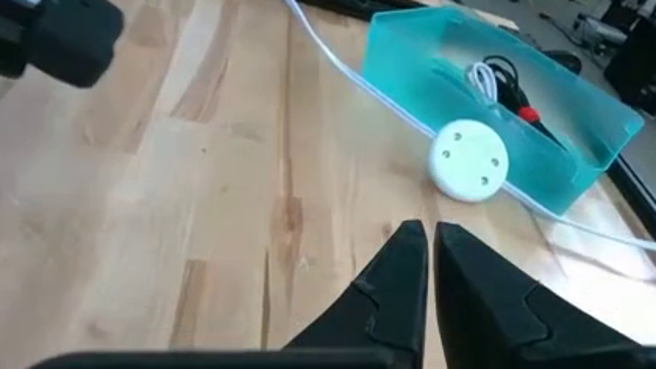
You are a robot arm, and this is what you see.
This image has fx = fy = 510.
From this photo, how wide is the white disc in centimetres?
6.6
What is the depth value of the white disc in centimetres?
42.0
